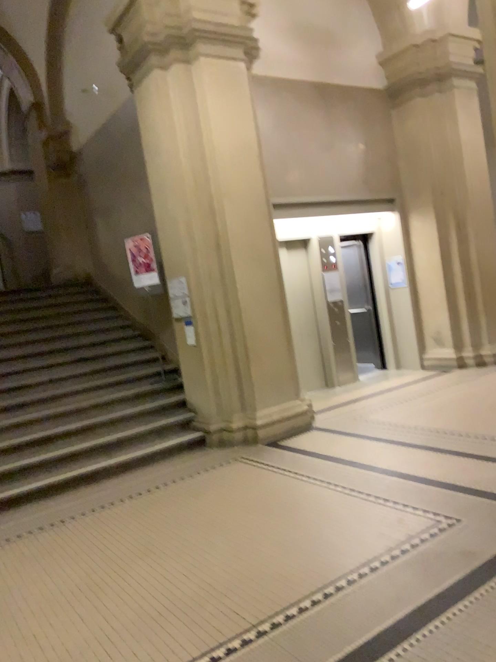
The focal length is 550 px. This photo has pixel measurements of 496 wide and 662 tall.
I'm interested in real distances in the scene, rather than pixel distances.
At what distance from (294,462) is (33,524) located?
217cm

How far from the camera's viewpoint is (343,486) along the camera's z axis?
13.4 feet

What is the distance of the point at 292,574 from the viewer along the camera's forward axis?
2.89m

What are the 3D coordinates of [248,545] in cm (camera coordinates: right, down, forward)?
(1, 134, 330)

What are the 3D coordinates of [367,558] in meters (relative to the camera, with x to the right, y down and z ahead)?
(0.64, 1.25, 2.93)

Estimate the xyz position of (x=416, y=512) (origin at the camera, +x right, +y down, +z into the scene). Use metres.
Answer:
(1.06, 1.18, 3.43)

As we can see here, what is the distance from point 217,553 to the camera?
10.7 ft

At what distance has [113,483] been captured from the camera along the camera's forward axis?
4.89 meters

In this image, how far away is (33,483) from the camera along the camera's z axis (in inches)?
188

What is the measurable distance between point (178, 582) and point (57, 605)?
66 centimetres

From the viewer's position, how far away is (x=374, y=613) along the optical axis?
245 centimetres

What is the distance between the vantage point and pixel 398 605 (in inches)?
97.7

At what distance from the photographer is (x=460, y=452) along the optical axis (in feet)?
14.5

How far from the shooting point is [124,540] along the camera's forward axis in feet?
12.1

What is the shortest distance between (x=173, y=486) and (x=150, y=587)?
64.4 inches
